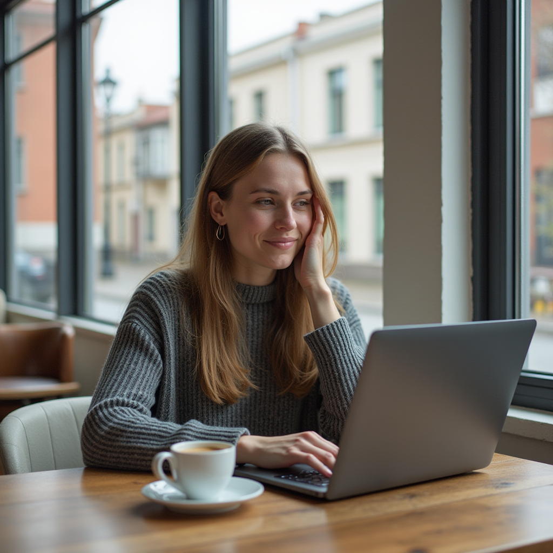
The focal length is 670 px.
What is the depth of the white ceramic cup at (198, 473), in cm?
91.7
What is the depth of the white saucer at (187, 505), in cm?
93.8
